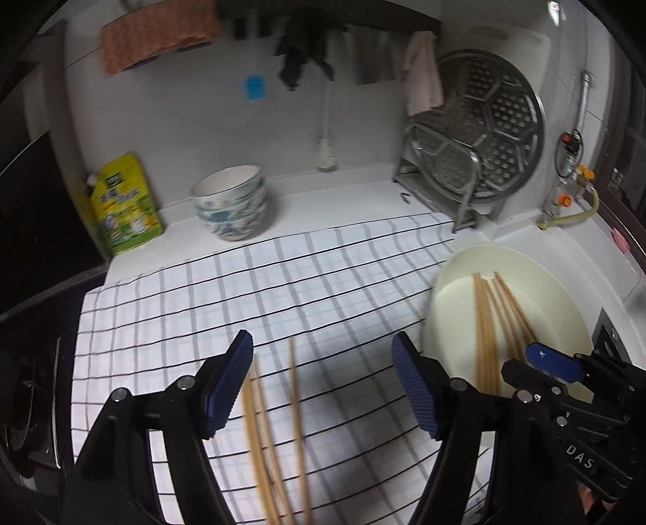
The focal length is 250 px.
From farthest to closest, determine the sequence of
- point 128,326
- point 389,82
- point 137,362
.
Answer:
point 389,82 > point 128,326 > point 137,362

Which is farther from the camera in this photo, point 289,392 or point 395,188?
point 395,188

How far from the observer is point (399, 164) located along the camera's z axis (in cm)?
54.2

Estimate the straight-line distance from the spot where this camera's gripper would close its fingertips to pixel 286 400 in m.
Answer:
0.150

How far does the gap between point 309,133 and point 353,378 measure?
16.96 inches

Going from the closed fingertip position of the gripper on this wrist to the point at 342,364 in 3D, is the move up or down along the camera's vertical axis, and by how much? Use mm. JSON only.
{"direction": "down", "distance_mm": 71}

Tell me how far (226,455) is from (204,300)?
20.5 centimetres

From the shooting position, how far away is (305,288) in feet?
1.103

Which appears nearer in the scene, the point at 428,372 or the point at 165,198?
the point at 428,372

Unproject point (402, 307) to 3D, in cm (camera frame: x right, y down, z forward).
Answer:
(10.9, 4.9, 32.2)

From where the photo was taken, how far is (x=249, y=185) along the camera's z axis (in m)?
0.328

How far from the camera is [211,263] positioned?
343 mm

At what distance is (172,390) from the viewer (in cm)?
6.6

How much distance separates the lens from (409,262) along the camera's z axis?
0.380m

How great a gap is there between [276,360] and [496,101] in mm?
522

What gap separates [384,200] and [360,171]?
9.3 centimetres

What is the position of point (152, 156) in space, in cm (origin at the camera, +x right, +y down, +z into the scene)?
(-30.9, -20.8, 33.5)

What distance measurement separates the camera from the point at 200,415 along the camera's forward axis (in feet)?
0.209

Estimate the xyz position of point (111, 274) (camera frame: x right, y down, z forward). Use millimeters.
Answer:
(-397, 6, 340)

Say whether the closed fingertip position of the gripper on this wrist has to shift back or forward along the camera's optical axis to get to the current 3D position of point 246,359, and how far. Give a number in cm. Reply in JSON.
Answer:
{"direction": "back", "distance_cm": 2.5}

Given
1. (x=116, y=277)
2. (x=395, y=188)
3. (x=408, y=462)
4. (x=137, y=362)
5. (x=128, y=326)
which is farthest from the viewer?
(x=395, y=188)

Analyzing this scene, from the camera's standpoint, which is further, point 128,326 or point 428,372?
point 128,326

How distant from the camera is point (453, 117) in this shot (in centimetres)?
36.2

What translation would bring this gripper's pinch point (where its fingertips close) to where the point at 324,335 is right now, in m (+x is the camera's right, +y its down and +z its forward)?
(0.003, 0.043, 0.160)

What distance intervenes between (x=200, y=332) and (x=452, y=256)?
331mm

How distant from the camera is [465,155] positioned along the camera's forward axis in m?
0.358

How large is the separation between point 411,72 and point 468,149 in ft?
0.590
